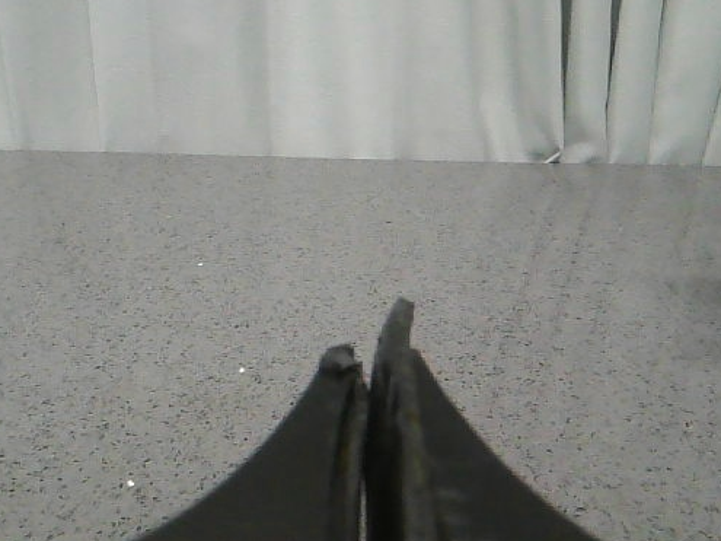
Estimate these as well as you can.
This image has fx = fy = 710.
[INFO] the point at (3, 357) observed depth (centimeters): 44.6
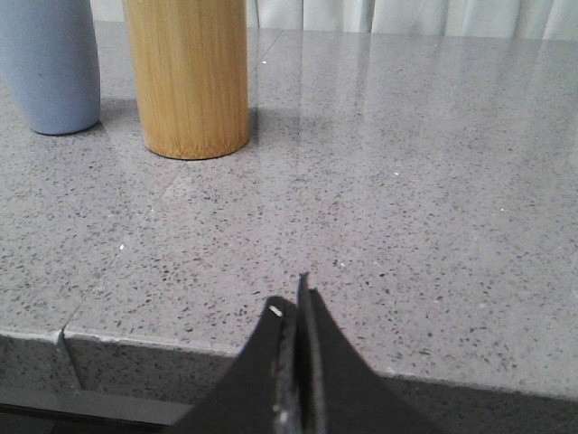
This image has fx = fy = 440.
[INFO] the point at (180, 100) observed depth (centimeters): 29.7
